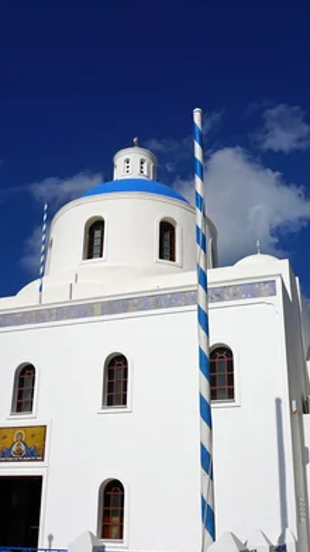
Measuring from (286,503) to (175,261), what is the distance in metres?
7.60

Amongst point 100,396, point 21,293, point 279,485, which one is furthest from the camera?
point 21,293

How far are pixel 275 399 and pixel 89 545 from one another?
4.79m

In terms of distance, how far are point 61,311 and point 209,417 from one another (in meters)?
5.79

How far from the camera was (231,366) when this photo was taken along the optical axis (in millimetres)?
11073

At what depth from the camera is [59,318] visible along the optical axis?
12.7 meters

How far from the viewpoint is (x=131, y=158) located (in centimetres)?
1912

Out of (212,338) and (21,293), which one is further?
(21,293)

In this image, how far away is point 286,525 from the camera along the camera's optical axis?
9.52 meters

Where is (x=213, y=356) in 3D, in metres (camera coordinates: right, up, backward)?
(1.14, -1.58, -11.31)

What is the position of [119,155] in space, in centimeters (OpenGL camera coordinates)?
(-118, 394, -1940)

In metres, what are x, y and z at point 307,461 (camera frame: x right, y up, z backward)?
(2.84, -3.44, -10.69)

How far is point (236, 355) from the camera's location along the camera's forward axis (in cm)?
1098

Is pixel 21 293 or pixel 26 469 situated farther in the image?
pixel 21 293

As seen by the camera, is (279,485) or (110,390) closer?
(279,485)

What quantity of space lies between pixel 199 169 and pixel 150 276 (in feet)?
18.8

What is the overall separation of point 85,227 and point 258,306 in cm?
667

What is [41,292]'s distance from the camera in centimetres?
1458

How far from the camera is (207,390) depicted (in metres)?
7.86

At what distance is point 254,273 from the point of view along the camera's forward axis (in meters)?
12.7

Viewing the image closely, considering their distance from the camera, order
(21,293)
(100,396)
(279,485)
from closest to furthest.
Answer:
(279,485) → (100,396) → (21,293)

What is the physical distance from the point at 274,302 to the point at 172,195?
7118mm

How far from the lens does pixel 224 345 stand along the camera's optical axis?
11.2 meters
